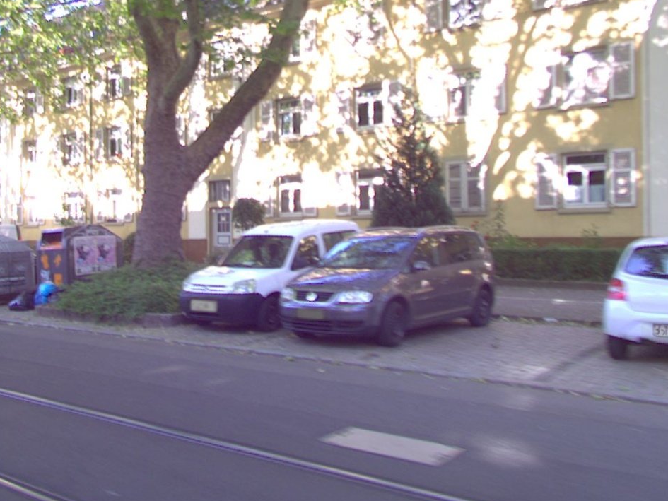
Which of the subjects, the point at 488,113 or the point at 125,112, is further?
the point at 125,112

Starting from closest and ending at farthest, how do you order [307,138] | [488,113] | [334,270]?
[334,270] < [488,113] < [307,138]

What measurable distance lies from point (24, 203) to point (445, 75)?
2420 cm

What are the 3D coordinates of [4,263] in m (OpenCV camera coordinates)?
(-7.65, 0.32, 15.49)

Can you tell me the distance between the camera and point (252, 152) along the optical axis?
27.7m

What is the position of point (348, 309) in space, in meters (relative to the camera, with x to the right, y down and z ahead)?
(0.16, 0.76, 9.55)

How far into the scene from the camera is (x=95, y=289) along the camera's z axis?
1281 cm

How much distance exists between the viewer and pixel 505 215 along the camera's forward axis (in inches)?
833

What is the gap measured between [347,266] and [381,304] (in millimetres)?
937

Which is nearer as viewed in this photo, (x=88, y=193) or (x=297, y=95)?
(x=297, y=95)

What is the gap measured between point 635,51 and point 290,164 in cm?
1176

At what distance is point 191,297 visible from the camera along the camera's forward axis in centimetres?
1108

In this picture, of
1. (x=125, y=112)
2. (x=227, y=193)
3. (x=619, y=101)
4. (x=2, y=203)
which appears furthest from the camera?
(x=2, y=203)

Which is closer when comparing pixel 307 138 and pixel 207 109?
pixel 307 138

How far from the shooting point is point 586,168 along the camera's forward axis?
2170 centimetres

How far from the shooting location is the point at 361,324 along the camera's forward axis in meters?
9.64

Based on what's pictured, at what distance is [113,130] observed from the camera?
3284 cm

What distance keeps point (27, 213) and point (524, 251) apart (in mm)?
27832

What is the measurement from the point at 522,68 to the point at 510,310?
37.5 ft

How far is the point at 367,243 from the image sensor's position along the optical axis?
39.3 ft

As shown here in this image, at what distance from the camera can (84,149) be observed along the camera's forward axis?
109ft

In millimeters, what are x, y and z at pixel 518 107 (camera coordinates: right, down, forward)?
(5481, -4256, 22407)

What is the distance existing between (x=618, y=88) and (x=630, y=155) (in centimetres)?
187
